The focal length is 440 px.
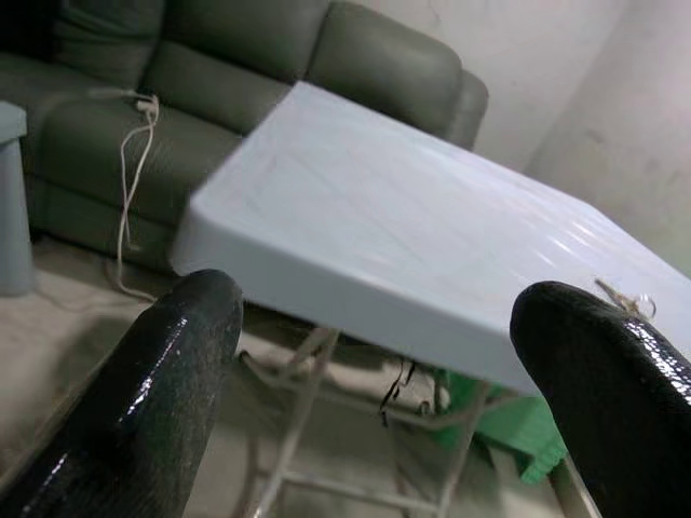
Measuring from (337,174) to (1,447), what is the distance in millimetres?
798

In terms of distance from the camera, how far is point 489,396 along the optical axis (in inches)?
33.05

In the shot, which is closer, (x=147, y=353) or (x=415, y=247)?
(x=147, y=353)

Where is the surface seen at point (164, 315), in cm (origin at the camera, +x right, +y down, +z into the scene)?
(-3.1, 1.0, 7.4)

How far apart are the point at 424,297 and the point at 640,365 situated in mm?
217

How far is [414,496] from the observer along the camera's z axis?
3.192 ft

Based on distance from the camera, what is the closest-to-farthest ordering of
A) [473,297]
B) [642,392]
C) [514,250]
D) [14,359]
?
[642,392], [473,297], [514,250], [14,359]

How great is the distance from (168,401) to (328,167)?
1.323ft

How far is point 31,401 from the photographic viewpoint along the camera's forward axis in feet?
2.744

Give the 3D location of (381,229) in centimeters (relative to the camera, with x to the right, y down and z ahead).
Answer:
(2.6, -2.2, 35.8)

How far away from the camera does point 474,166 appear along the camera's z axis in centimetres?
78.8

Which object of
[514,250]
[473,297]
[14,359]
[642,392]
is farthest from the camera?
[14,359]

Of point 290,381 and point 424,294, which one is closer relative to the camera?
point 424,294

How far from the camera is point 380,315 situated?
0.266 meters

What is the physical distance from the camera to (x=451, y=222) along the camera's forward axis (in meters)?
0.461

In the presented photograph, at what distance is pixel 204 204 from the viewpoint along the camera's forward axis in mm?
262

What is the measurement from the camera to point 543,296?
0.090 metres

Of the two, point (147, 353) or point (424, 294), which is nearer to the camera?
point (147, 353)

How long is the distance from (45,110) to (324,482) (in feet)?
3.331

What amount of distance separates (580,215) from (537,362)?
797mm

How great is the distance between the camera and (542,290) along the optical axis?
91 mm

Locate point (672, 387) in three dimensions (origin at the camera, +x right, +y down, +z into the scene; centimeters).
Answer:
(4.5, 1.8, 6.1)

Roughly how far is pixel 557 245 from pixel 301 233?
15.82 inches
